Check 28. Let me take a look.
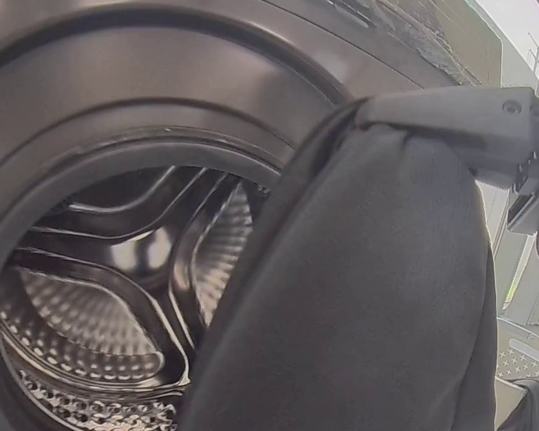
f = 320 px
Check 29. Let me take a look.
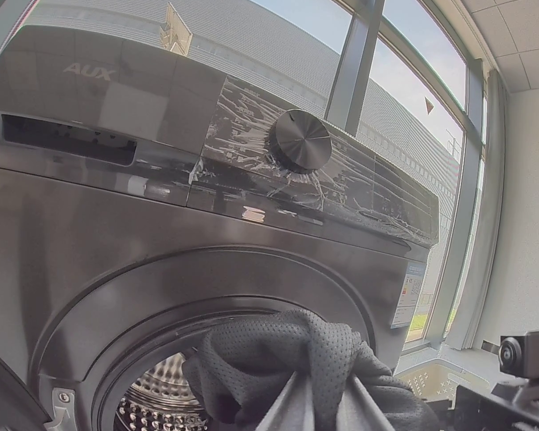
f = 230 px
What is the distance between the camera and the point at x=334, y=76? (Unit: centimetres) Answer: around 105.8 cm
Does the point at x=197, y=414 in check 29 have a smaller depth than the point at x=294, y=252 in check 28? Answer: no
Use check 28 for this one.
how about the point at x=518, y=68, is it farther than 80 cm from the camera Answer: yes
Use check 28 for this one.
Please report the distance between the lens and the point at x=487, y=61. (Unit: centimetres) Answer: around 29.0 cm
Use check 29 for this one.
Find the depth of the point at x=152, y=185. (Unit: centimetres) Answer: around 16.9 cm
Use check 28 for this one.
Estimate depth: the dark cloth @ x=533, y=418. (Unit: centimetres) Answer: around 35.0 cm
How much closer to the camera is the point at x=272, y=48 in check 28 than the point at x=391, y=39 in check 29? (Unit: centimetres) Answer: 90.8 cm
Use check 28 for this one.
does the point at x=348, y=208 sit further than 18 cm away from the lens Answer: no
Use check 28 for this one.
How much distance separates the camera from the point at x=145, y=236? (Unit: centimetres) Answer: around 48.0 cm
